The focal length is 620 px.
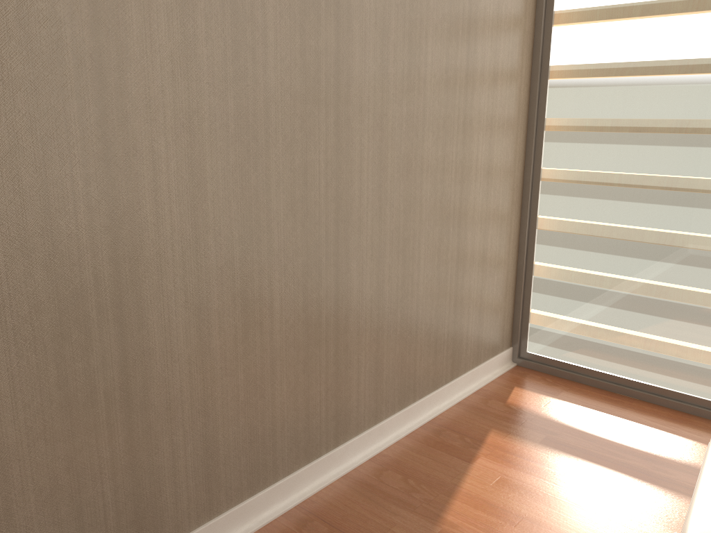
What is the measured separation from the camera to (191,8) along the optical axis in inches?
75.9

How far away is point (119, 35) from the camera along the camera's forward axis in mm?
1766

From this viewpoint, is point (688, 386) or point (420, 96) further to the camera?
point (688, 386)

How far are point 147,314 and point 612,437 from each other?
8.11 feet

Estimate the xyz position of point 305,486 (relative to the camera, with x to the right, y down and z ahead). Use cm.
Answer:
(-22, 97, 271)

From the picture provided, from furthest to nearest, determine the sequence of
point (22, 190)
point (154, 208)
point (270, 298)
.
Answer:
1. point (270, 298)
2. point (154, 208)
3. point (22, 190)

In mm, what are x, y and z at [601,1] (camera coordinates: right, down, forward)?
(1372, -1476, 3432)

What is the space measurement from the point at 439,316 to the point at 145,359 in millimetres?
1787

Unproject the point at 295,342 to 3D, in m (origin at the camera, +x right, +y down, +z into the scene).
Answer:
(-0.25, 0.31, 2.53)

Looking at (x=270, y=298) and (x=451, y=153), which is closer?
(x=270, y=298)

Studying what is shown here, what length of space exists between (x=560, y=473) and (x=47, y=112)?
2.57 metres

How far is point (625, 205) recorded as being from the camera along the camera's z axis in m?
3.54

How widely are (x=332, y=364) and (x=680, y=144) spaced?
2.21 metres

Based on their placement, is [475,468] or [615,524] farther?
[475,468]

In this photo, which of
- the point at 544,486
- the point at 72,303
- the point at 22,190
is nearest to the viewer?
the point at 22,190

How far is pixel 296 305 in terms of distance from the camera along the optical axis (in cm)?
250

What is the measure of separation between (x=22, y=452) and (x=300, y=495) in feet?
4.11

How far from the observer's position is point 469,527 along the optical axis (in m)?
2.49

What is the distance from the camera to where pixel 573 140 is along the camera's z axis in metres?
3.67

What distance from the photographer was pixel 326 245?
2582 millimetres

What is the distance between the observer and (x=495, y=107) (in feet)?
11.4

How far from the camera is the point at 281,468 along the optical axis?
259cm

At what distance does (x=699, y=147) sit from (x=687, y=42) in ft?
1.79
